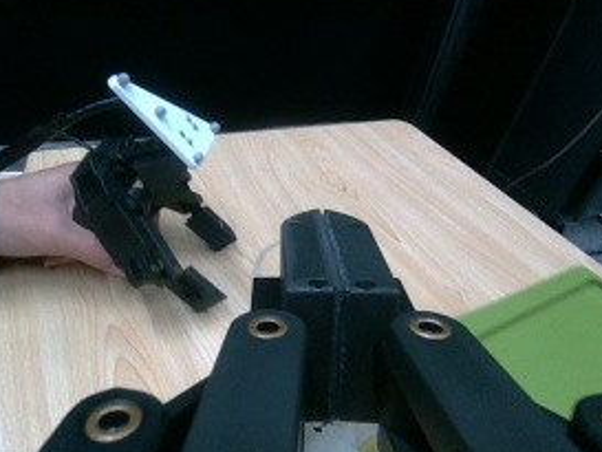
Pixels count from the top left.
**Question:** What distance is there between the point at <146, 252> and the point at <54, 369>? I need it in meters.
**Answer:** The distance is about 0.09 m.

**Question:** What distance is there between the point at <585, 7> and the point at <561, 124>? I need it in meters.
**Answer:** The distance is about 0.32 m.

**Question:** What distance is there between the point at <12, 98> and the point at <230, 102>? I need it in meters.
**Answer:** The distance is about 0.67 m.

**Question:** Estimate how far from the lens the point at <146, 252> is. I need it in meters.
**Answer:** That's 0.30 m.

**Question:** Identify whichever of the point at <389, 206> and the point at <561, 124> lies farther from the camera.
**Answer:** Looks like the point at <561, 124>.

